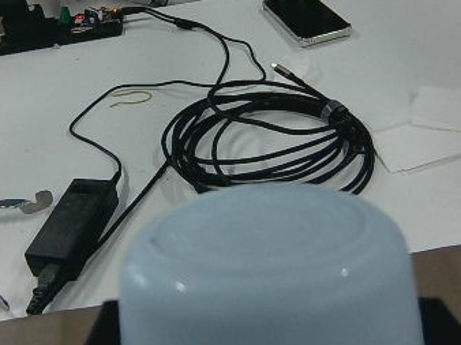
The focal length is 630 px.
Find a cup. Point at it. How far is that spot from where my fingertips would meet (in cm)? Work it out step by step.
Where the fingertips would meet: at (270, 327), depth ~ 16.0 cm
Cup: at (268, 304), depth ~ 10.4 cm
Ahead = object depth - fingertip depth = 10.4 - 16.0 = -5.6 cm
Right of the fingertips ~ -0.5 cm
Down from the fingertips ~ -2.4 cm
Total distance = sqrt(ahead**2 + right**2 + down**2) = sqrt((-5.6)**2 + (-0.5)**2 + (-2.4)**2) = 6.1 cm
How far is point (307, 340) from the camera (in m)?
0.104
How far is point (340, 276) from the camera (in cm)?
11.0
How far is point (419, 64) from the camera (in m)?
0.792
